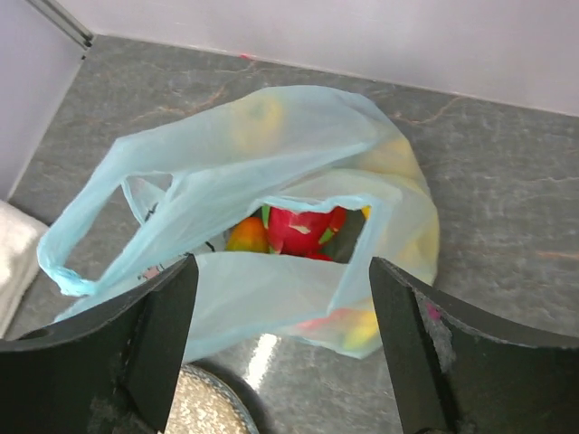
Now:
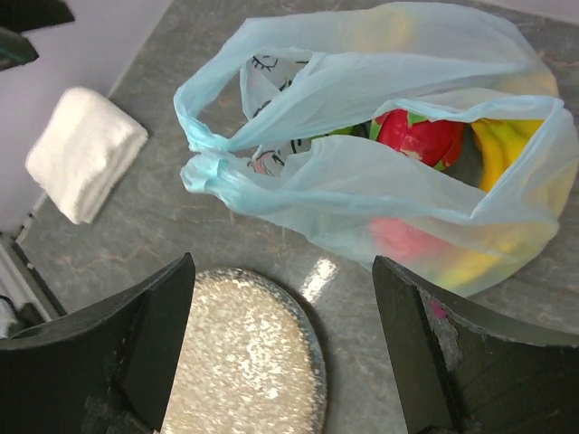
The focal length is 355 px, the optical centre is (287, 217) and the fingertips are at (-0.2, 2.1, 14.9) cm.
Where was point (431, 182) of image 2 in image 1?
[300, 273]
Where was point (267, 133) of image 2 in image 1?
[137, 264]
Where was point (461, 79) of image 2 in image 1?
[319, 167]
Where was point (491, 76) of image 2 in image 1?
[346, 158]
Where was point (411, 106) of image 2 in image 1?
[277, 202]
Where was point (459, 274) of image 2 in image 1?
[363, 331]
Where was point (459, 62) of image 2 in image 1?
[312, 154]
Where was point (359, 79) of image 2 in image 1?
[222, 190]
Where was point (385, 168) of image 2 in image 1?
[249, 281]
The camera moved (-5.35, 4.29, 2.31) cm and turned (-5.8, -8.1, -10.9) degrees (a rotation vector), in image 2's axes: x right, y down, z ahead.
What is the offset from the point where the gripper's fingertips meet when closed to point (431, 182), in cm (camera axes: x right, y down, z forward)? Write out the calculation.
Same point in image 1: (300, 273)
Lens distortion: small
Corrected for the turn = (300, 273) rotated by (5.8, 8.1, 10.9) degrees = (343, 244)
Parallax in x = 343 − 431 = -88 px
Pixels from centre = 343 − 287 = 56 px
Depth = (focal length × move right − pixels from centre × move ahead) / parallax = (355 × (-5.35) − 56 × 2.31) / (-88) = (-1899.25 − 129.36) / (-88) = -2028.61 / (-88) = 23.1 cm
Right of the camera = (x − centre x) × depth / focal length = (431 − 287) × 23.1 / 355 = 9.4 cm
Down from the camera = (y − centre y) × depth / focal length = (182 − 217) × 23.1 / 355 = -2.3 cm
Offset = (right, down, depth) − fingertips = (9.4, -2.3, 23.1) − (-0.2, 2.1, 14.9) = (9.6, -4.4, 8.2) cm
Between the fingers? no
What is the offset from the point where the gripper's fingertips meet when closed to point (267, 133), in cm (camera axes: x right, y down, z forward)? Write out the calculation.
Same point in image 1: (137, 264)
Lens distortion: small
Corrected for the turn = (137, 264) rotated by (5.8, 8.1, 10.9) degrees = (191, 204)
Parallax in x = 191 − 267 = -76 px
Pixels from centre = 191 − 287 = -96 px
Depth = (focal length × move right − pixels from centre × move ahead) / parallax = (355 × (-5.35) − (-96) × 2.31) / (-76) = (-1899.25 − (-221.76)) / (-76) = -1677.49 / (-76) = 22.1 cm
Right of the camera = (x − centre x) × depth / focal length = (267 − 287) × 22.1 / 355 = -1.2 cm
Down from the camera = (y − centre y) × depth / focal length = (133 − 217) × 22.1 / 355 = -5.2 cm
Offset = (right, down, depth) − fingertips = (-1.2, -5.2, 22.1) − (-0.2, 2.1, 14.9) = (-1.0, -7.3, 7.2) cm
Between the fingers? no
